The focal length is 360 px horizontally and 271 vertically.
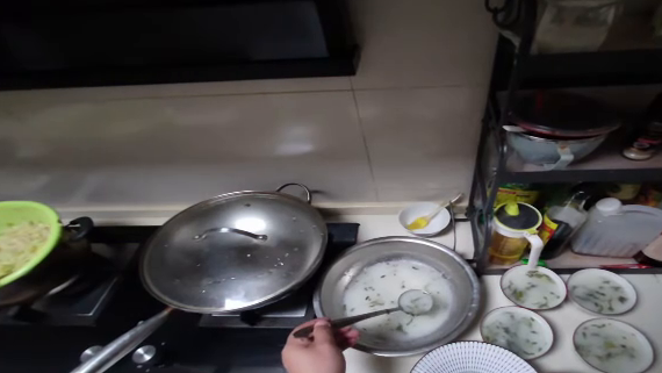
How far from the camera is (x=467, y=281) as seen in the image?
589 millimetres

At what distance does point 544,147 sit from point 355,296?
48.4cm

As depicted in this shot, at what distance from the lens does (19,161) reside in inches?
46.60

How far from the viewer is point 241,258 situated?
61.4cm

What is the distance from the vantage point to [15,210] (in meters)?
0.841

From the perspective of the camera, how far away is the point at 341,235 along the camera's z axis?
83.9 cm

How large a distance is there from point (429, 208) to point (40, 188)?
1.012 m

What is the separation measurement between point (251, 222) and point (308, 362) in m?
0.348

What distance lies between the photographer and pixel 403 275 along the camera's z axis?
2.258 feet

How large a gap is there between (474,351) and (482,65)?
0.567 metres

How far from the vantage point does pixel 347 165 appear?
86.6 cm

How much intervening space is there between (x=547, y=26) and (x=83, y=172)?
1183mm

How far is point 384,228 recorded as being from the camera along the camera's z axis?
0.795 meters

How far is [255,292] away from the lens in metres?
0.568

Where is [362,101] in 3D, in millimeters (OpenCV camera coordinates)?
(100, -310, 1071)

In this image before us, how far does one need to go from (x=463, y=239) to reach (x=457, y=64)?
1.491ft

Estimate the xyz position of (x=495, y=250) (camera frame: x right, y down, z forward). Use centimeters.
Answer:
(31.4, 15.9, 62.4)

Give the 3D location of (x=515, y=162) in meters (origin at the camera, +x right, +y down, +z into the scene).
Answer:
(0.255, -0.046, 0.469)

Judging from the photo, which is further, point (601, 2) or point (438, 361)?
point (438, 361)
